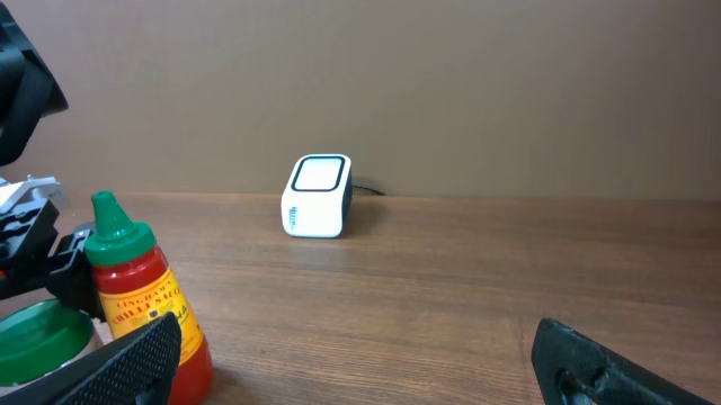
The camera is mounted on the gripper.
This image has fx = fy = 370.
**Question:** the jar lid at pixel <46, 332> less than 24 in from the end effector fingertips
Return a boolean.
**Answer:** true

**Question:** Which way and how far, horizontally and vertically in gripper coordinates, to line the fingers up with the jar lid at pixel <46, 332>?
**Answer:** left 8.8 in / down 4.8 in

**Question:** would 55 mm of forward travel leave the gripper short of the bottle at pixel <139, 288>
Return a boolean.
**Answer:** true

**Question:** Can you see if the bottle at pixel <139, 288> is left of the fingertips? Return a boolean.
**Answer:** true

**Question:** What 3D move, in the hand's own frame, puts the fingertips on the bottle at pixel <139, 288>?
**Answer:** left 5.7 in / down 3.2 in / forward 4.8 in

